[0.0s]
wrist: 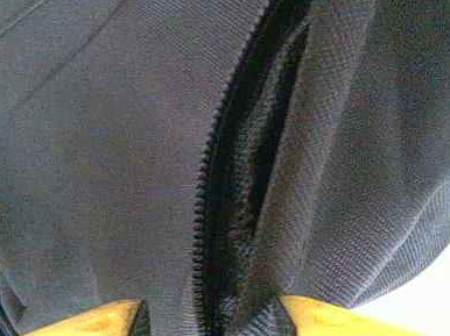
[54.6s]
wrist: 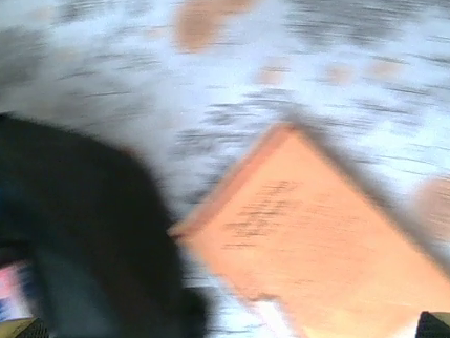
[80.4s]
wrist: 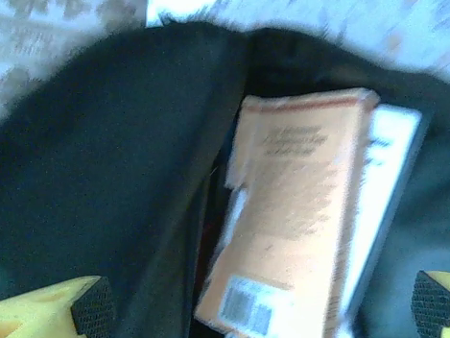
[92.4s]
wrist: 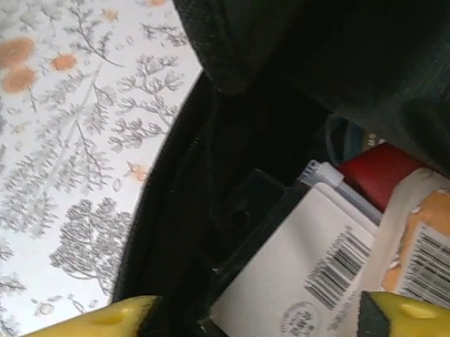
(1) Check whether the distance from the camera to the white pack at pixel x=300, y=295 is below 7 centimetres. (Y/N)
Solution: N
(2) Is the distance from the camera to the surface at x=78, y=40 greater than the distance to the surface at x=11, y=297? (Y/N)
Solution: Y
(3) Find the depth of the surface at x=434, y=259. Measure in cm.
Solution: 15.2 centimetres
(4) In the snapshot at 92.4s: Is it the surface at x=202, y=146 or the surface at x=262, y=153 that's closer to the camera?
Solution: the surface at x=202, y=146
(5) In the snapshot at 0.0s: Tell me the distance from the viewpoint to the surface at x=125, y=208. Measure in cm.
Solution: 16.5 centimetres
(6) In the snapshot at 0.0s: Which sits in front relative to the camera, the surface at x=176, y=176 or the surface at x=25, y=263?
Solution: the surface at x=176, y=176
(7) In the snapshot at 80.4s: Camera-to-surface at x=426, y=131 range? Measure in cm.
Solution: 22.7 centimetres
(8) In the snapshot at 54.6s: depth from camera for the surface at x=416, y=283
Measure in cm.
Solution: 21.5 centimetres
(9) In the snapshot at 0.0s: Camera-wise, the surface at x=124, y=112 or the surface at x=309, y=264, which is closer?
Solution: the surface at x=309, y=264
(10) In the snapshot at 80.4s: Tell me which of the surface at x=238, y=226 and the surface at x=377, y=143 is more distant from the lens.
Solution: the surface at x=238, y=226
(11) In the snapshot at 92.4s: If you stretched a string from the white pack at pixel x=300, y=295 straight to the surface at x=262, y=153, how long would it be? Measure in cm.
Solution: 6.7 centimetres
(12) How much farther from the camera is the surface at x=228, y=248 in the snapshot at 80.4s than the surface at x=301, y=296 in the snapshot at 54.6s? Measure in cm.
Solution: 5.2 centimetres
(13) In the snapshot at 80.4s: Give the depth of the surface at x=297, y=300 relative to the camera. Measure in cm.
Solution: 24.0 centimetres
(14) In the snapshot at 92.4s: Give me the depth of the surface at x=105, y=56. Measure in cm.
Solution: 37.4 centimetres
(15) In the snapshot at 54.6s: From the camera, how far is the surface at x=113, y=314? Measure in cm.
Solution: 22.3 centimetres
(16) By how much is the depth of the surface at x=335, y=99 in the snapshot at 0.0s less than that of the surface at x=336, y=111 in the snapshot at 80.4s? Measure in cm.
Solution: 16.9 centimetres
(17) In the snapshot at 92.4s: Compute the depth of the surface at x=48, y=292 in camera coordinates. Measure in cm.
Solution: 26.1 centimetres
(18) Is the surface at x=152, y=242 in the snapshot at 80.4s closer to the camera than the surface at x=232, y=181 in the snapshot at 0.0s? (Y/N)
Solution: N
